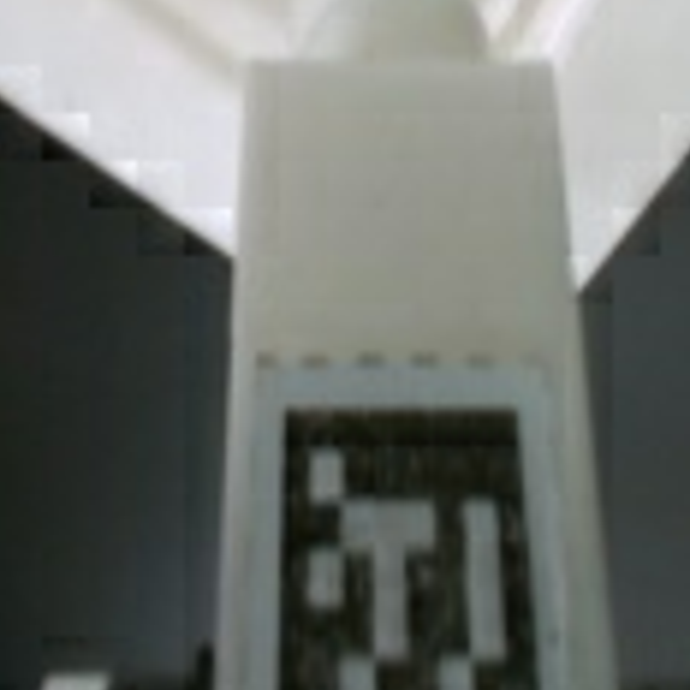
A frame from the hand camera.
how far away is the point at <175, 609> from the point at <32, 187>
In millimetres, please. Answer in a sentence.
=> distance from the point at <32, 187> to the point at <175, 609> is roughly 96 mm
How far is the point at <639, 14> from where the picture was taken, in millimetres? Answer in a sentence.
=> Relative to the camera, the point at <639, 14> sits at a depth of 116 mm.
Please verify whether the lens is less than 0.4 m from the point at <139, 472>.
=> Yes
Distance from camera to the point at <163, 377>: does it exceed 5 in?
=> Yes
